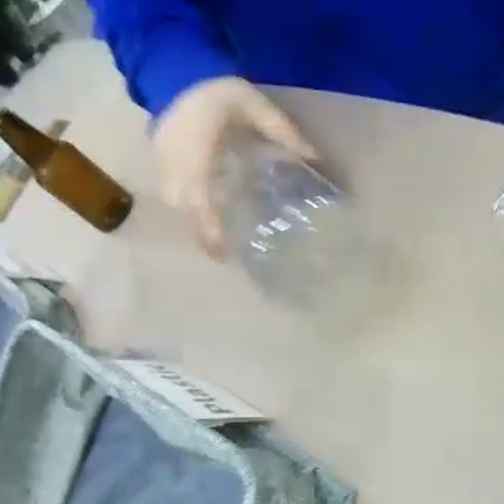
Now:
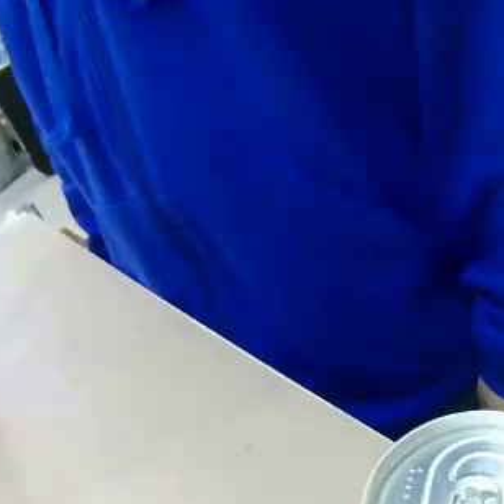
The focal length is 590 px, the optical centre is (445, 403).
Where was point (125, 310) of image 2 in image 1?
[275, 104]
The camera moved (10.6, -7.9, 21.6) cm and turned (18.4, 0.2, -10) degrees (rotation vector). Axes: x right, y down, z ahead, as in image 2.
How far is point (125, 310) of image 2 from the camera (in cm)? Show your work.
In image 1: (275, 104)
Lens distortion: too large to triangulate
Depth ~ 39.9 cm
